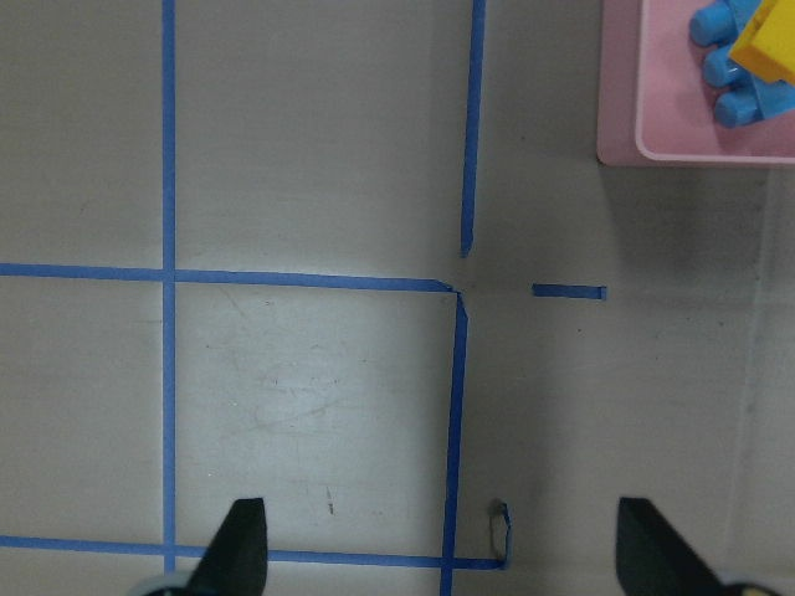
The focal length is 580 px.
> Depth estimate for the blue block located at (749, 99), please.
419mm
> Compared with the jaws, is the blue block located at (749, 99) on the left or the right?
right
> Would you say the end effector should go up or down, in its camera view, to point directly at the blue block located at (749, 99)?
up
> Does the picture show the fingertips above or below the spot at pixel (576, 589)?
above
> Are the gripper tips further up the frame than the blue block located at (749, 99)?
no
